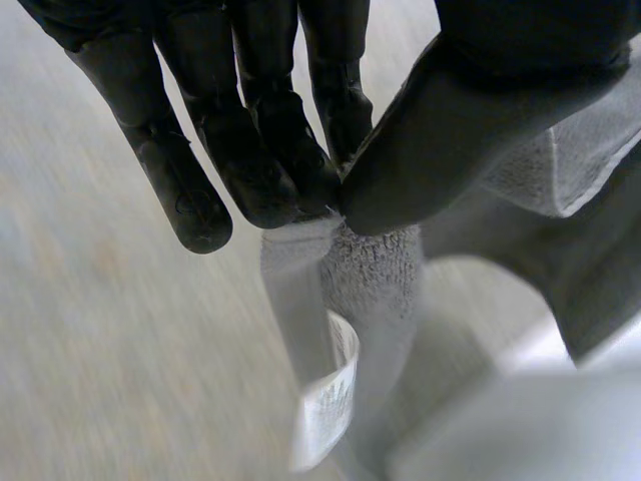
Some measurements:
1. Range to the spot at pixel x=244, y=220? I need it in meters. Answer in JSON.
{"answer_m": 0.559}
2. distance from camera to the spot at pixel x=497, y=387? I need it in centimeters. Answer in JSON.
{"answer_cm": 62.2}
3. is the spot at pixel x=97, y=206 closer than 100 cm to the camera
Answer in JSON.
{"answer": true}
